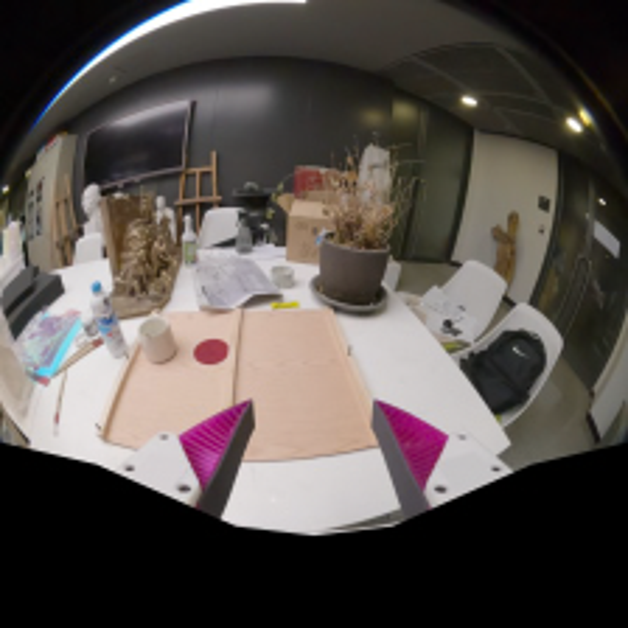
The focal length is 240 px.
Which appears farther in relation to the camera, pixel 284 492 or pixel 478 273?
pixel 478 273

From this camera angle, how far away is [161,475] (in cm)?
6.1

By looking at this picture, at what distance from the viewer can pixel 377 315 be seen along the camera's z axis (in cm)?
78.3

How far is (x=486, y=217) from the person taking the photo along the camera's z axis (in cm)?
293.7

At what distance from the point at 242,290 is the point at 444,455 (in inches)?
31.75

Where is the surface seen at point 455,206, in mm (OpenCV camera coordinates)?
(2302, -1752, 3260)

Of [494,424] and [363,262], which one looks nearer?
[494,424]

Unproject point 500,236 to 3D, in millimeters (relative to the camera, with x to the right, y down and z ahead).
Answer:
(2641, -1082, 2608)

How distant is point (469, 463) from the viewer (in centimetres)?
6.8

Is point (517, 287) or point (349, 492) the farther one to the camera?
point (517, 287)

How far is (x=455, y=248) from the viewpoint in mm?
3738

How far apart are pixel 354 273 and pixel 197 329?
47.9 cm

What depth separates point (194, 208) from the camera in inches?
88.04

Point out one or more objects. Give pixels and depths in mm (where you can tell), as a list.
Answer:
- small pink cup (161, 343): 479 mm
- clear water bottle (105, 304)
- tan mat (267, 379): 510 mm

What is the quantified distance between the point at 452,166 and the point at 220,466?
4256 millimetres

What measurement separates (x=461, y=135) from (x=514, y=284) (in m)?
2.495

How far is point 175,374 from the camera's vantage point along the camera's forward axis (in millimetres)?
479

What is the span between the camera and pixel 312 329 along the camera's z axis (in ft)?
2.229
